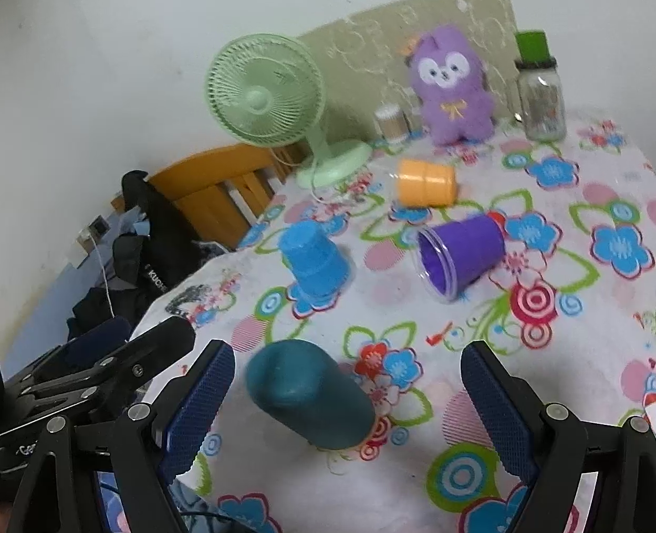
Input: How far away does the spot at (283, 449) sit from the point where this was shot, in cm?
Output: 26.5 centimeters.
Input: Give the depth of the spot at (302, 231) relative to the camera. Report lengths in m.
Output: 0.364 meters.
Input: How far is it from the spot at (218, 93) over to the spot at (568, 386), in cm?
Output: 62.4 centimeters.
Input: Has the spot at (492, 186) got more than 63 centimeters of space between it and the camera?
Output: No.
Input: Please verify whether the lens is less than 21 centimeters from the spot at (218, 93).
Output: No.
